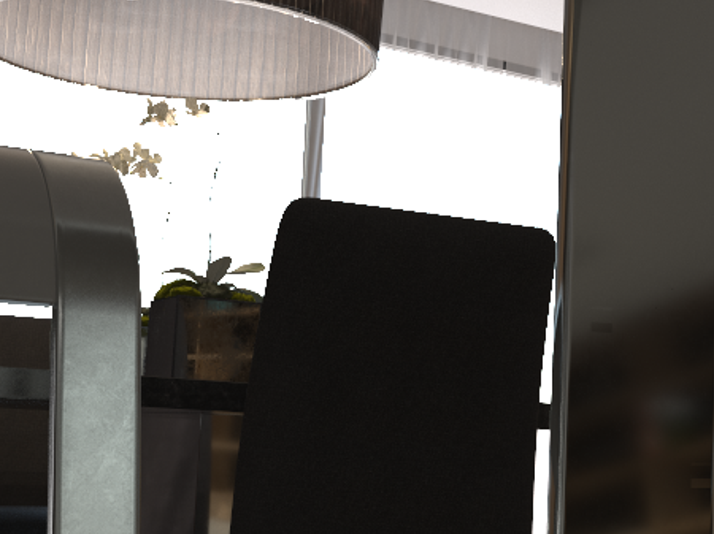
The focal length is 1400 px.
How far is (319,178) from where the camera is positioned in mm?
6029

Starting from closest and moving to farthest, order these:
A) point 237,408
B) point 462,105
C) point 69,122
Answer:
point 237,408, point 69,122, point 462,105

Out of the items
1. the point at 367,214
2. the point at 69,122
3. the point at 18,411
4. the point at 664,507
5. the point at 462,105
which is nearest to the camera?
the point at 664,507

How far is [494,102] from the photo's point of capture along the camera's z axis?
21.3 ft

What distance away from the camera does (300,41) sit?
260cm

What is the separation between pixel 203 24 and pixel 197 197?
3.14 m

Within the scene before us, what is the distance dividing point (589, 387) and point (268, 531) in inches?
45.9

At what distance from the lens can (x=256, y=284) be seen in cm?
582

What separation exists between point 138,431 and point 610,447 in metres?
0.16

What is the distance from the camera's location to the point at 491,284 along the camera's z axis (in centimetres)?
168

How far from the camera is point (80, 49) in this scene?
2.74 m

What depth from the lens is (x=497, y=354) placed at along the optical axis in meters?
1.70

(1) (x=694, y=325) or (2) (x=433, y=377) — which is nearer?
(1) (x=694, y=325)

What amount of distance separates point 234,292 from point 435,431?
0.75m

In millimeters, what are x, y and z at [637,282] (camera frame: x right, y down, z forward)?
(95, 5, 472)

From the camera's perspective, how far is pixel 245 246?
18.9ft

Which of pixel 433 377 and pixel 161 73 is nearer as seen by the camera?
pixel 433 377

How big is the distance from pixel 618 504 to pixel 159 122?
1.96 metres

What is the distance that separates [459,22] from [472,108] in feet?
1.33

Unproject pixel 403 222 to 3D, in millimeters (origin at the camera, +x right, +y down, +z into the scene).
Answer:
(55, -52, 1629)

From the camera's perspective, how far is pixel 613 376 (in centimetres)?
46

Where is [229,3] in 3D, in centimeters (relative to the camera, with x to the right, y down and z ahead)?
(-22, -45, 239)
